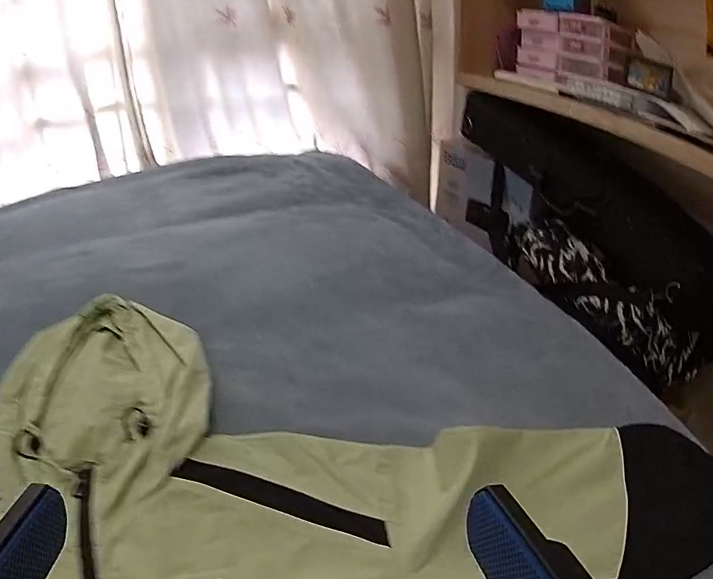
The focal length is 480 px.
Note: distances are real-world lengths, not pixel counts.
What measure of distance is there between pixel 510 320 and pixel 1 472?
632 mm

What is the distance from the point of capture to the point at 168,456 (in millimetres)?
390

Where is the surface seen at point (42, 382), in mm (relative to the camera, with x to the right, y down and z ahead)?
(-343, 96, 441)

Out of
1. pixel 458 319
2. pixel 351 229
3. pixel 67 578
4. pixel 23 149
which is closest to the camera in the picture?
pixel 67 578

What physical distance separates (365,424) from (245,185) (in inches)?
27.07

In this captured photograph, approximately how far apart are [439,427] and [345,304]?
9.16 inches

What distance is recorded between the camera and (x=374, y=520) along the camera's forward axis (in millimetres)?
360

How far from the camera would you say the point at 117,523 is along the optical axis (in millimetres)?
330

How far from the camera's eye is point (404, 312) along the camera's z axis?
63.3 cm

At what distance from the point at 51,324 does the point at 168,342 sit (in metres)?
0.20

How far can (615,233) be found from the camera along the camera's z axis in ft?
2.77

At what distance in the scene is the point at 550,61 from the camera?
0.99 m

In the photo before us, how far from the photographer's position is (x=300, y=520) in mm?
357

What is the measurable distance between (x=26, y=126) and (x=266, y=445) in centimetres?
109.7

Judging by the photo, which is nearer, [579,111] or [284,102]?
[579,111]

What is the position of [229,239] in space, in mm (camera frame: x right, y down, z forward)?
(-207, -86, 778)

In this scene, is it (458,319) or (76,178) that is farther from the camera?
(76,178)

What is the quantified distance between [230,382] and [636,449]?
45.2 centimetres

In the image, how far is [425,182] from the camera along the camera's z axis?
1373 millimetres

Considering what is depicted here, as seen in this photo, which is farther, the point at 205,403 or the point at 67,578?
the point at 205,403

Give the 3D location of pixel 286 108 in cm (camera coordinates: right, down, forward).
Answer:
(-17.1, -49.5, 124.0)

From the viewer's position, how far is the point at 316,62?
1188 mm

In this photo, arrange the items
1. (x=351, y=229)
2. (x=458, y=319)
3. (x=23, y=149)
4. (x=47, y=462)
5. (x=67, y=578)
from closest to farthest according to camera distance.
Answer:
1. (x=67, y=578)
2. (x=47, y=462)
3. (x=458, y=319)
4. (x=351, y=229)
5. (x=23, y=149)
